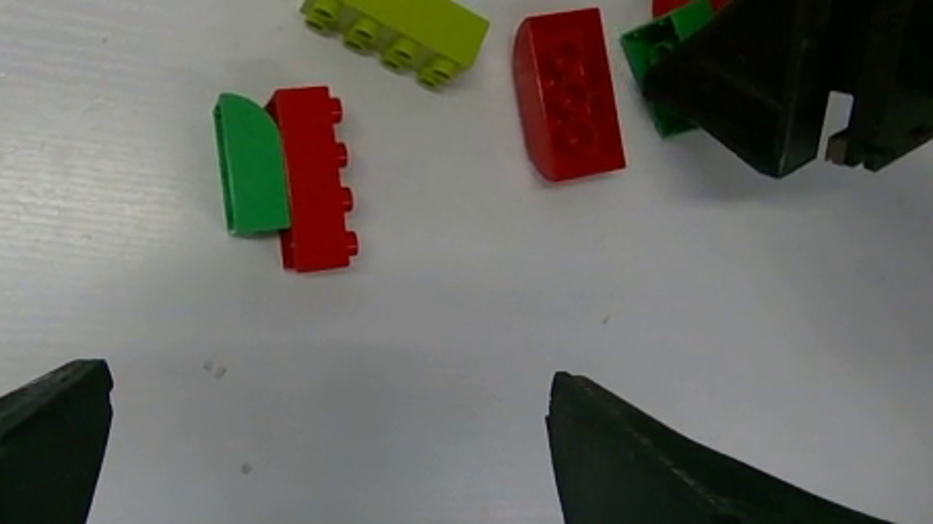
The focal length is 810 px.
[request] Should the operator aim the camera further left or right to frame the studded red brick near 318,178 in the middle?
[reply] left
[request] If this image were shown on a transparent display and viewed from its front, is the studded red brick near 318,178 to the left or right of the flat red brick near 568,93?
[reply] left
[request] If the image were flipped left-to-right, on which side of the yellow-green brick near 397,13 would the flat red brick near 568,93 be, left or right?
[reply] left
